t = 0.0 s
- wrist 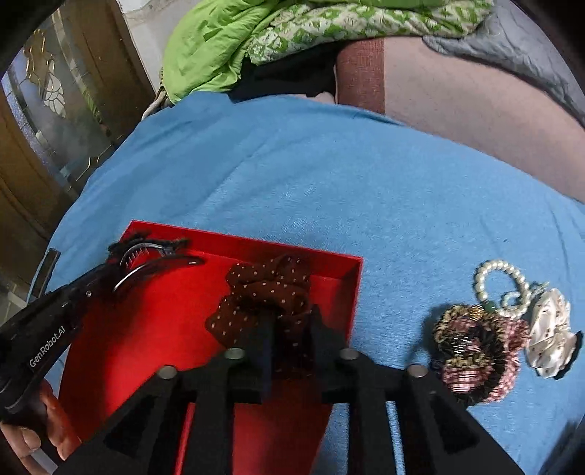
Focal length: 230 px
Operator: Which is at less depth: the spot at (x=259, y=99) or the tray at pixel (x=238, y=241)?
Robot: the tray at pixel (x=238, y=241)
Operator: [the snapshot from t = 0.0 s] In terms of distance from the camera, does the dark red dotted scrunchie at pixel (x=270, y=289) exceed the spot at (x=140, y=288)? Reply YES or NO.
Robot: NO
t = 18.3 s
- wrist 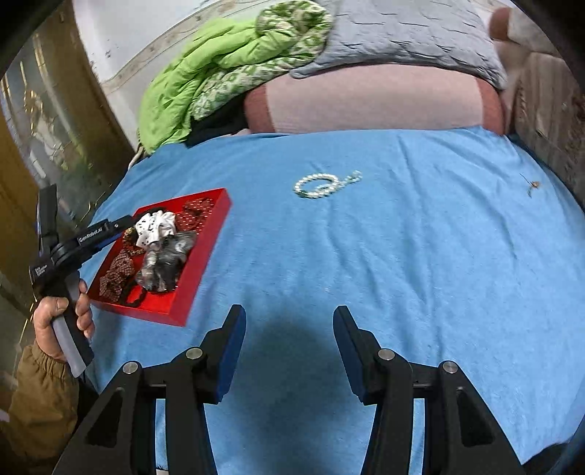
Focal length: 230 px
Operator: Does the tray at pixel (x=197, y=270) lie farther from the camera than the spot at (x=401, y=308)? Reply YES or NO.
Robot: YES
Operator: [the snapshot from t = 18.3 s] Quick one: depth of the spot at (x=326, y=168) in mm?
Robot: 388 millimetres
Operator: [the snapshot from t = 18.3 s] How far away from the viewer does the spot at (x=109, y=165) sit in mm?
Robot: 877 millimetres
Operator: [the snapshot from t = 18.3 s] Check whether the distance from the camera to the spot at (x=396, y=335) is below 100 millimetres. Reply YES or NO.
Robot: NO
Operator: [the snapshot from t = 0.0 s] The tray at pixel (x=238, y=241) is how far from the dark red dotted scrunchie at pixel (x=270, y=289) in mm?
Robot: 71 millimetres
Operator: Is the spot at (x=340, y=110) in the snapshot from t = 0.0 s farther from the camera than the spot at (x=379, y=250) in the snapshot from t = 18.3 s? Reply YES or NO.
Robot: YES
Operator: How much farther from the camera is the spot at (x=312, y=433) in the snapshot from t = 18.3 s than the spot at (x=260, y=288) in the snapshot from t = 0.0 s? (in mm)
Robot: 27 millimetres
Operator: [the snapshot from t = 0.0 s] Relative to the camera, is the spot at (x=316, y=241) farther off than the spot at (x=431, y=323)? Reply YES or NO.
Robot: YES
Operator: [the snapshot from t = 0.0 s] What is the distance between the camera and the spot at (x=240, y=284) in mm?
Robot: 123 millimetres
